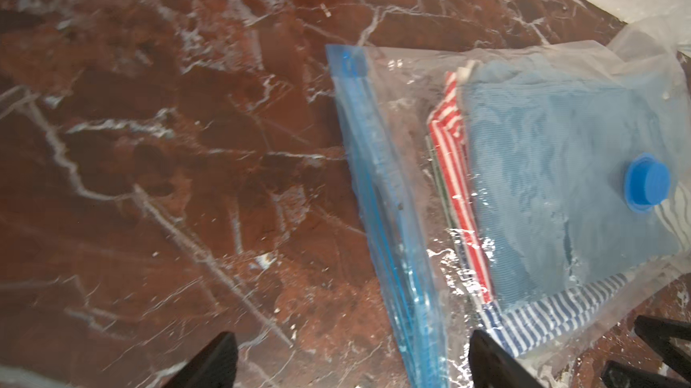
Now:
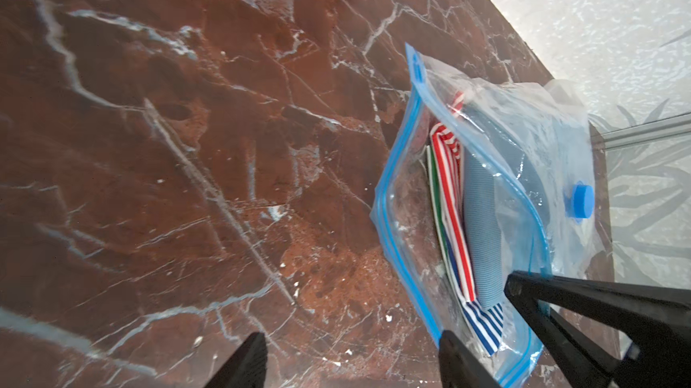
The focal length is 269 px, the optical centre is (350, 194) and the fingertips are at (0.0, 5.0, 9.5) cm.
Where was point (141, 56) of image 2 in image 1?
[127, 149]
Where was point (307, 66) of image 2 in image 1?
[281, 109]
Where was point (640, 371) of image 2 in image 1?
out of view
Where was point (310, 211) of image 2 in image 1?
[300, 252]
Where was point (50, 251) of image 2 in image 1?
[77, 330]
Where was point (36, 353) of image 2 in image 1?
out of view
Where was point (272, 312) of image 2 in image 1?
[271, 357]
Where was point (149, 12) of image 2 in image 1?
[129, 107]
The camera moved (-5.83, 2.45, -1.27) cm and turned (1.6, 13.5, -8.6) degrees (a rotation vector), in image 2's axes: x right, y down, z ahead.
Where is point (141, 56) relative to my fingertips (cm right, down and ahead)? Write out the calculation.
In image 1: (127, 149)
Lens distortion: small
Corrected for the turn = (127, 149) rotated by (-1.6, -13.5, 8.6) degrees = (6, 98)
Parallax in x = 6 - 141 = -135 px
Pixels from centre = 6 - 350 = -344 px
Depth = (focal length × move right - pixels from centre × move ahead) / parallax = (269 × (-5.83) - (-344) × (-1.27)) / (-135) = (-1568.27 - 436.88) / (-135) = -2005.15 / (-135) = 14.9 cm
Right of the camera ≈ -11.7 cm
Down from the camera ≈ -7.2 cm
Offset = (right, down, depth) - fingertips = (-11.7, -7.2, 14.9) - (0.0, 5.0, 9.5) = (-11.7, -12.2, 5.4) cm
If I closed now, would that point be between the fingertips? no
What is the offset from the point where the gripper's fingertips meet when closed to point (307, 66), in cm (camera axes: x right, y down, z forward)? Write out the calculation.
In image 1: (281, 109)
Lens distortion: small
Corrected for the turn = (281, 109) rotated by (-1.6, -13.5, 8.6) degrees = (224, 95)
Parallax in x = 224 - 307 = -83 px
Pixels from centre = 224 - 350 = -126 px
Depth = (focal length × move right - pixels from centre × move ahead) / parallax = (269 × (-5.83) - (-126) × (-1.27)) / (-83) = (-1568.27 - 160.02) / (-83) = -1728.29 / (-83) = 20.8 cm
Right of the camera ≈ -3.4 cm
Down from the camera ≈ -9.3 cm
Offset = (right, down, depth) - fingertips = (-3.4, -9.3, 20.8) - (0.0, 5.0, 9.5) = (-3.4, -14.3, 11.3) cm
If I closed now, would that point be between the fingertips? no
